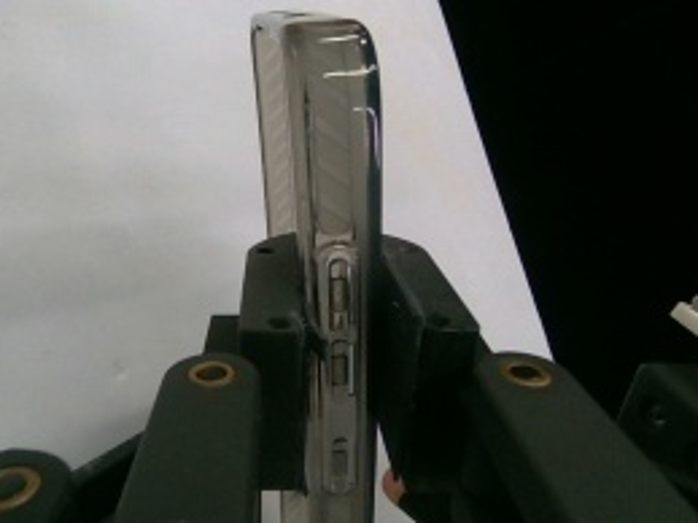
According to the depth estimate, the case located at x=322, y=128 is 8 centimeters from the camera.
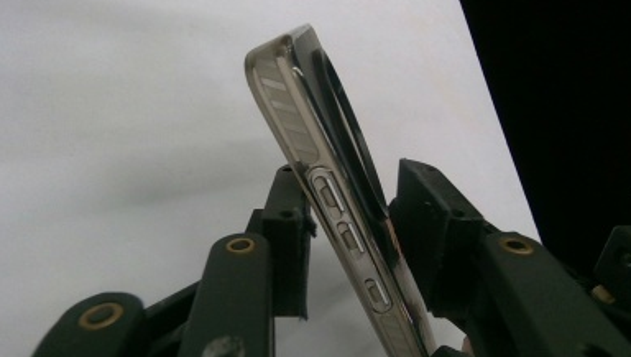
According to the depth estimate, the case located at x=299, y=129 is 8 centimeters from the camera.
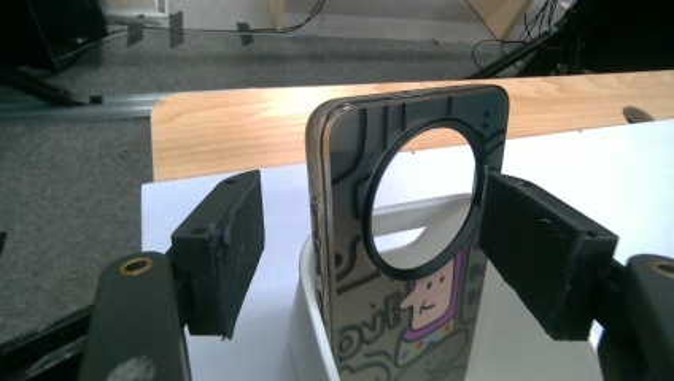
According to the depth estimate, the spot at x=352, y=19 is 165 centimeters from the camera.
